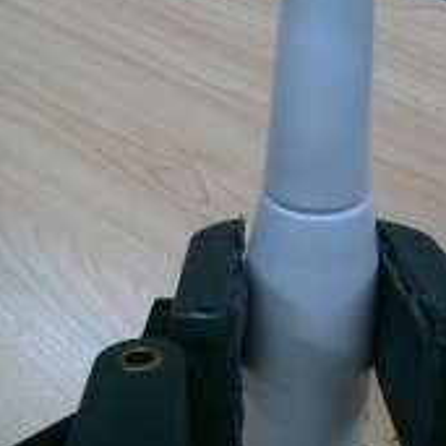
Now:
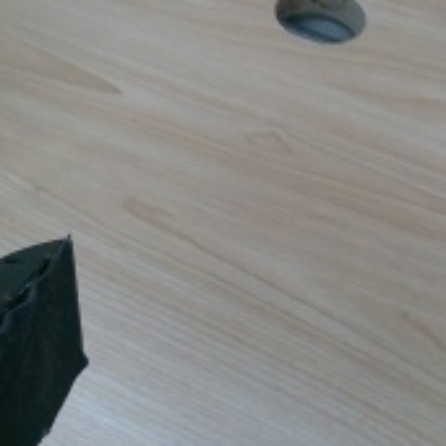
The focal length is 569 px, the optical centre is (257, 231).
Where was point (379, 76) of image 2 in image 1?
out of view
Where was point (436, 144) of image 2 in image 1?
out of view
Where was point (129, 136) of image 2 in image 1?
out of view
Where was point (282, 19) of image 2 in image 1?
out of view
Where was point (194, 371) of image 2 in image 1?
out of view
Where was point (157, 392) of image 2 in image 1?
out of view
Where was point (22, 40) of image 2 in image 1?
out of view
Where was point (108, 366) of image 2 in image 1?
out of view
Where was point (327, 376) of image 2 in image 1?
out of view
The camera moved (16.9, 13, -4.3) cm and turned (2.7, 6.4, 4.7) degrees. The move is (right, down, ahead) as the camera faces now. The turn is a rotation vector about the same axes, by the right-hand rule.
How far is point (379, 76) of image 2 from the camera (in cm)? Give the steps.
Match in image 1: out of view, so can't triangulate
Depth by eye ≈ 28.4 cm
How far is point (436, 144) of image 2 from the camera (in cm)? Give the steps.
Match in image 1: out of view, so can't triangulate
Depth by eye ≈ 26.2 cm
